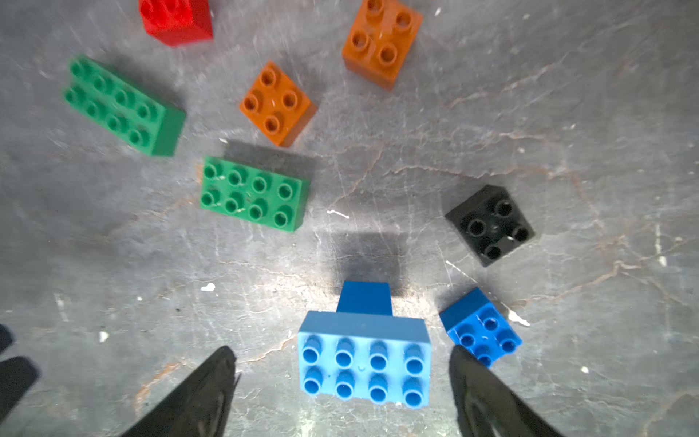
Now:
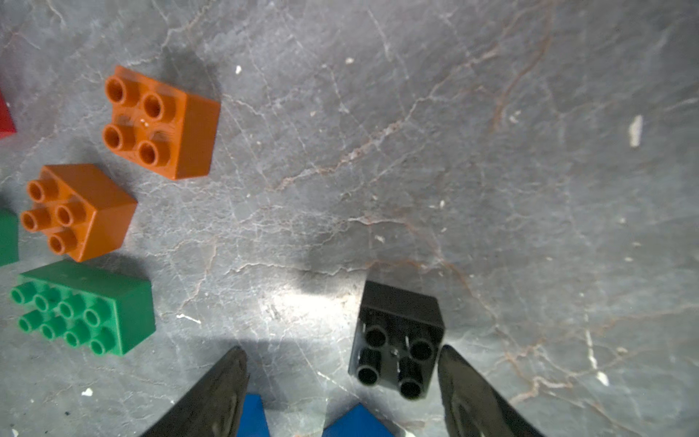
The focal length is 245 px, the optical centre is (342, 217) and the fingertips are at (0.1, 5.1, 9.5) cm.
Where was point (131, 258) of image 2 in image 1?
[296, 158]
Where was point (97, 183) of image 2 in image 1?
[297, 86]
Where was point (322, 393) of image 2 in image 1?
[445, 279]
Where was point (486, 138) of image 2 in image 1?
[612, 82]
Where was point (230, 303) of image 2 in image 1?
[382, 200]
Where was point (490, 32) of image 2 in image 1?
[628, 9]
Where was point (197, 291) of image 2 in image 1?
[354, 189]
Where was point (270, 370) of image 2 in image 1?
[404, 260]
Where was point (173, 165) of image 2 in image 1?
[397, 68]
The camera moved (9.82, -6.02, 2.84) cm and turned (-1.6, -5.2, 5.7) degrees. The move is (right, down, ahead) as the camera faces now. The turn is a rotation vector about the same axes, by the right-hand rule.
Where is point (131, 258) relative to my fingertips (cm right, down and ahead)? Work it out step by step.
In image 1: (296, 158)
Lens distortion: small
With the camera's turn undone = (296, 158) rotated by (1.6, 5.2, -5.7) degrees = (313, 155)
Disparity in x = 313 - 131 = 182 px
Pixels from centre = 313 - 342 = -29 px
Depth = (focal length * move right - pixels from centre * move ahead) / disparity = (245 * 9.82 - (-29) * 2.84) / 182 = (2405.9 - (-82.36)) / 182 = 2488.26 / 182 = 13.7 cm
Right of the camera ~ -11.8 cm
Down from the camera ~ 2.1 cm
Offset = (right, down, depth) - fingertips = (-11.8, 2.1, 13.7) - (0.1, 5.1, 9.5) = (-11.9, -3.0, 4.2) cm
Between the fingers? no
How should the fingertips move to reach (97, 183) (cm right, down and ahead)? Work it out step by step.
In image 1: (297, 86)
Lens distortion: small
With the camera's turn undone = (297, 86) rotated by (1.6, 5.2, -5.7) degrees = (306, 83)
Disparity in x = 306 - 97 = 209 px
Pixels from centre = 306 - 342 = -36 px
Depth = (focal length * move right - pixels from centre * move ahead) / disparity = (245 * 9.82 - (-36) * 2.84) / 209 = (2405.9 - (-102.24)) / 209 = 2508.14 / 209 = 12.0 cm
Right of the camera = (x - centre x) * depth / focal length = (97 - 342) * 12.0 / 245 = -12.0 cm
Down from the camera = (y - centre y) * depth / focal length = (183 - 217) * 12.0 / 245 = -1.7 cm
Offset = (right, down, depth) - fingertips = (-12.0, -1.7, 12.0) - (0.1, 5.1, 9.5) = (-12.1, -6.8, 2.5) cm
Between the fingers? no
